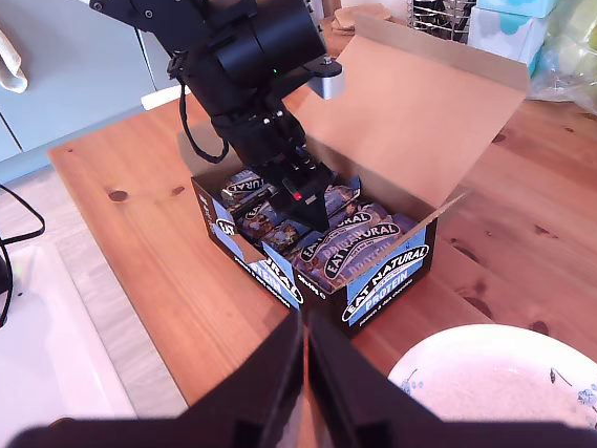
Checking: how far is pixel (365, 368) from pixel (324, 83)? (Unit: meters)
0.338 metres
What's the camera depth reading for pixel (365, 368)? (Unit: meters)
0.095 metres
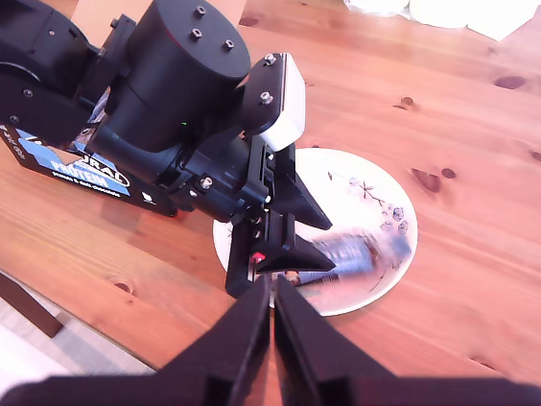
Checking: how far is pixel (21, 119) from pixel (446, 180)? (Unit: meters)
0.415 metres
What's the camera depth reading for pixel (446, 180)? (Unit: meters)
0.486 metres
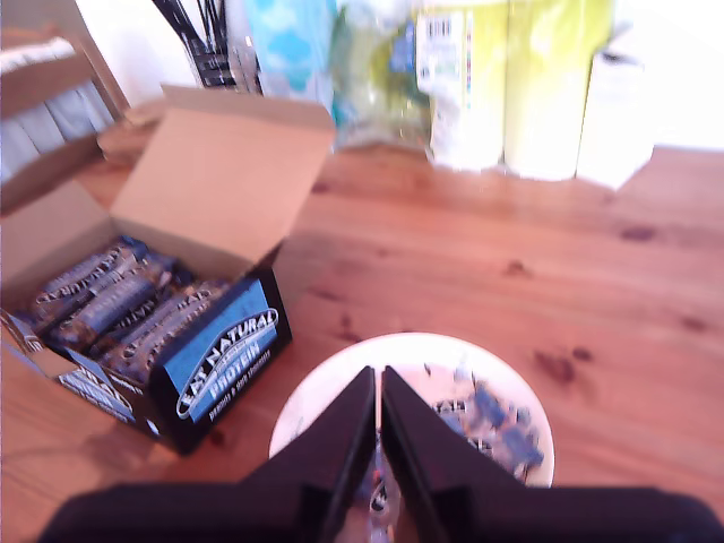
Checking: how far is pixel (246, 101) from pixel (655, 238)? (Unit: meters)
0.450 metres
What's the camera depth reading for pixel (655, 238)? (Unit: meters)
0.549 metres
